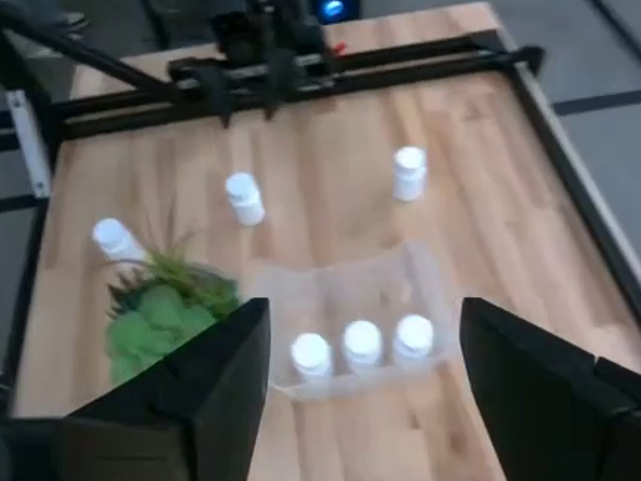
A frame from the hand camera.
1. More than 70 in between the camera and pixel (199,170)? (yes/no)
No.
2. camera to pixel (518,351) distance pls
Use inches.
3.1 in.
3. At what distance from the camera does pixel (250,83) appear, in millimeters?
741 mm.
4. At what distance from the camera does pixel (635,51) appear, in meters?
2.076 m.
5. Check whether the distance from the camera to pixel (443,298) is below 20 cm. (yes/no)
No.
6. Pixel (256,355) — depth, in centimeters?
9.3 cm.
